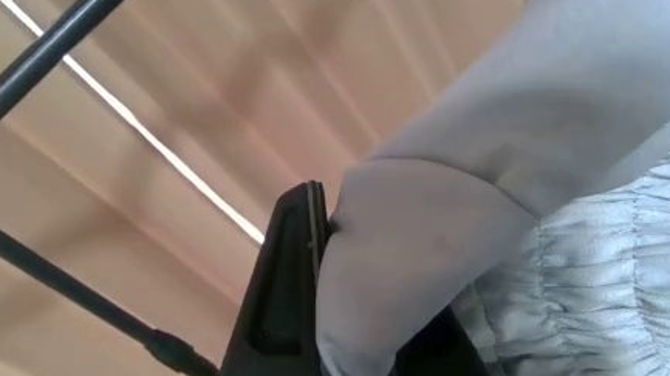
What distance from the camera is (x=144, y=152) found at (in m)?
0.727

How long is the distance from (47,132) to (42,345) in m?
0.376

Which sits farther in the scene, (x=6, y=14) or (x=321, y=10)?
(x=321, y=10)

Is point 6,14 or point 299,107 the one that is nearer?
point 6,14

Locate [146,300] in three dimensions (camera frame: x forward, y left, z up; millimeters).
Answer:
(819, 321, -191)

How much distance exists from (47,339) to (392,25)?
760 millimetres

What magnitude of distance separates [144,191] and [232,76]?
0.218m

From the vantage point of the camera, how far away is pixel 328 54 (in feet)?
2.623

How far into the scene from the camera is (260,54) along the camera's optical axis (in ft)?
2.474

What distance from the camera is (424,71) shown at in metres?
0.885

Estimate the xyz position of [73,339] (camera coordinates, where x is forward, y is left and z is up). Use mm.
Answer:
(800, 443, -256)

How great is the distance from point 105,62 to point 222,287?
1.377ft

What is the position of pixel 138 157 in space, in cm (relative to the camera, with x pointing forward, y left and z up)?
(72.5, 29.1, 4.6)

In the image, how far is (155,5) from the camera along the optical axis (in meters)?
0.652

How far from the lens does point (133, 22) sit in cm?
64.8

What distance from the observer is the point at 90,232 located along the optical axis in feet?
2.393

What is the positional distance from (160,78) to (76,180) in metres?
0.188

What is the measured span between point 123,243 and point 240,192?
20.3 cm

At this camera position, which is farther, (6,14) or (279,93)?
(279,93)

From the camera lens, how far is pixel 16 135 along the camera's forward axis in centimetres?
62.8

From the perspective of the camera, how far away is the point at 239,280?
2.927 ft
